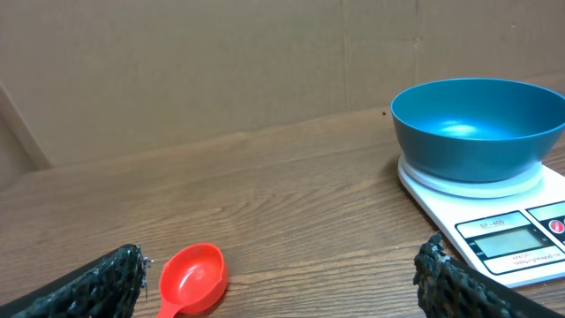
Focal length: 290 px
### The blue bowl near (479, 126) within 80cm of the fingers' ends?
Yes.

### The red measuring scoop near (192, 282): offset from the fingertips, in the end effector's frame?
Left by 9.0cm, down by 16.2cm and forward by 12.9cm.

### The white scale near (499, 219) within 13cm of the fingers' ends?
No.

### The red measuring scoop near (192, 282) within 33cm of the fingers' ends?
Yes.

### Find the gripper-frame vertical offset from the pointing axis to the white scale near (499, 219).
Down by 10.1cm.

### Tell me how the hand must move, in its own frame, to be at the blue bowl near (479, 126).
Right by 25.7cm, down by 5.4cm and forward by 28.4cm.

